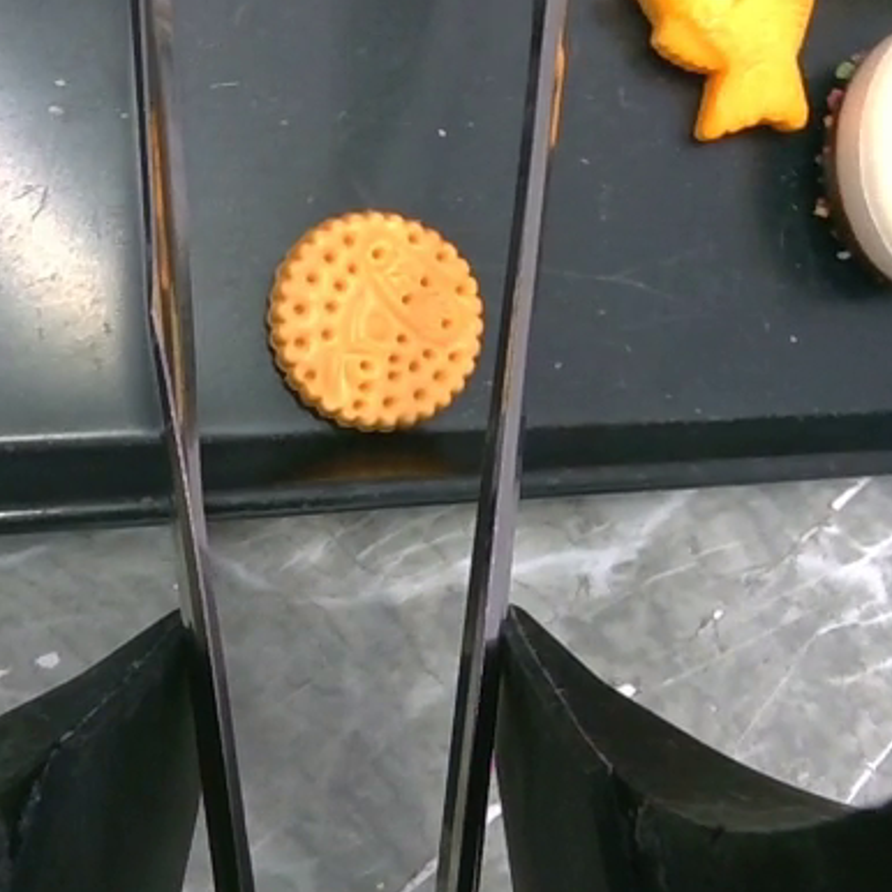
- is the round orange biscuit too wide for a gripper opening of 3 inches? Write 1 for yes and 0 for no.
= 0
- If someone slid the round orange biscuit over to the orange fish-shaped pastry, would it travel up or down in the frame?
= up
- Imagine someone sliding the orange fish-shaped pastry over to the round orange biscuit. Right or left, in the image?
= left
